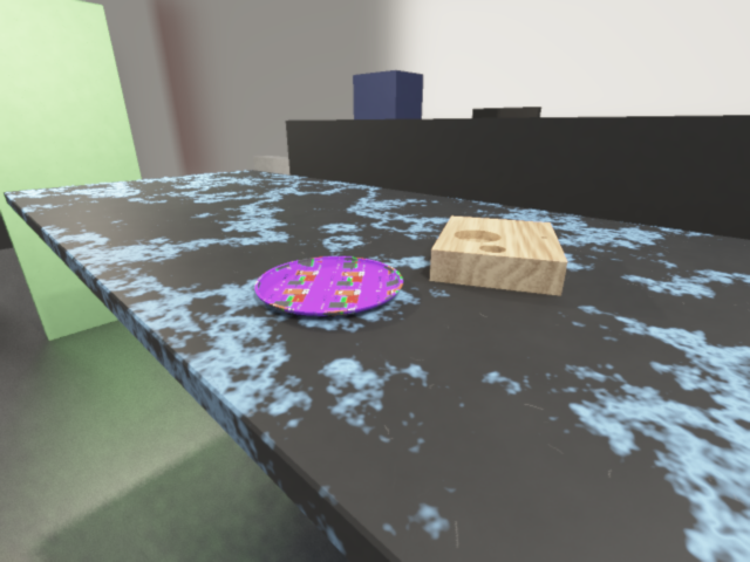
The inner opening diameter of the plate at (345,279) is 13.9 cm.
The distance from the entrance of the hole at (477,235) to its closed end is 1.1 cm.
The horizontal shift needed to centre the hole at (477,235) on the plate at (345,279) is 17.8 cm.
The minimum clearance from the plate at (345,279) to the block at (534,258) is 3.3 cm.
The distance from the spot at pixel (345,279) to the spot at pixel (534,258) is 18.9 cm.
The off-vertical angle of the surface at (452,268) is 0°.
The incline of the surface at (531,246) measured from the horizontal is 0°.
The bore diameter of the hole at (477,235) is 5.3 cm.
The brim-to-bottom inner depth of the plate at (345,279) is 0.8 cm.
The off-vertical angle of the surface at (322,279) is 90°.
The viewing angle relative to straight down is 68°.
